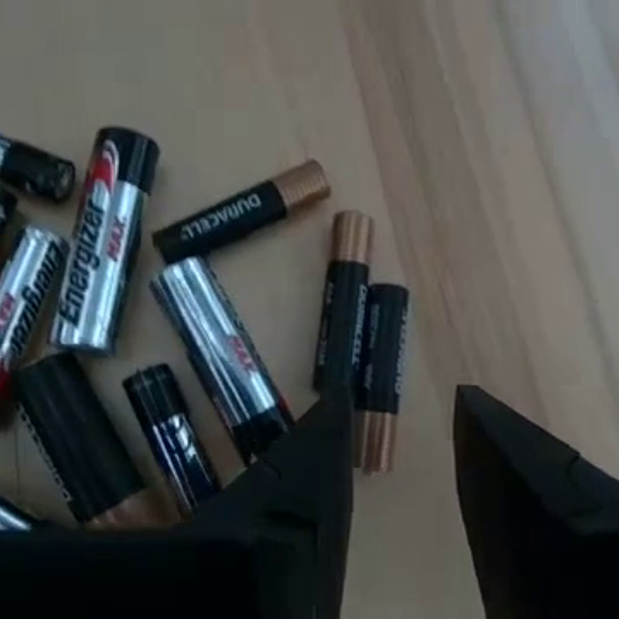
How long is the black-and-copper Duracell battery seen at column 296, row 188 at its longest point? Give it in inches. Digits only.
1.7
Say the depth of the black-and-copper AA battery seen at column 110, row 501. Give it in inches. Digits only.
4.2
depth from camera for the black-and-copper Duracell battery seen at column 296, row 188
Give it in inches. Digits only.
5.2
